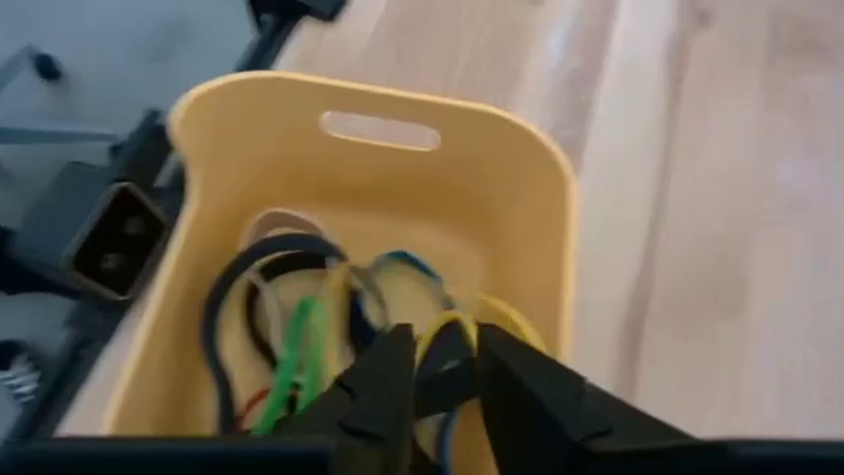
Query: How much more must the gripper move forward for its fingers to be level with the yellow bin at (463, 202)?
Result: Approximately 105 millimeters.
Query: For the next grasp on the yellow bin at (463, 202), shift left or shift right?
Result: Right.
